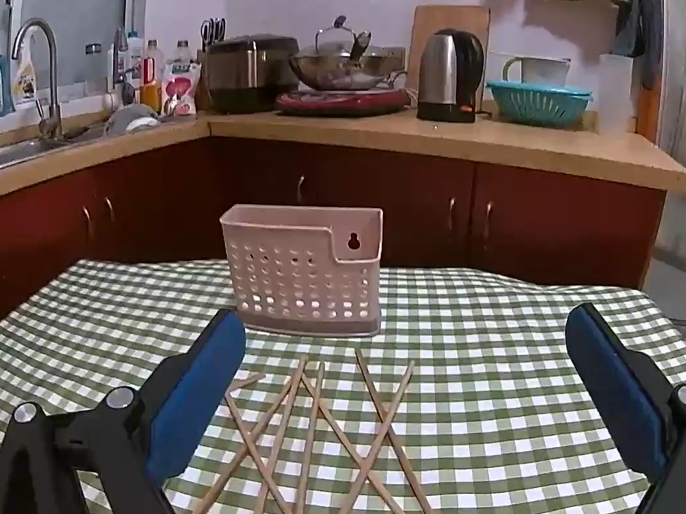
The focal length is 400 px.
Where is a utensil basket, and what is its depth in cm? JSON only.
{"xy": [305, 267], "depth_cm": 42.8}
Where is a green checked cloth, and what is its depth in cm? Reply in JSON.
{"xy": [528, 483], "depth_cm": 25.9}
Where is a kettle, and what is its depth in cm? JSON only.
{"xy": [452, 59], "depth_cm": 90.4}
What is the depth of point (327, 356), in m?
0.427
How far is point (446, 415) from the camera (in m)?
0.345
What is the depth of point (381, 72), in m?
1.069
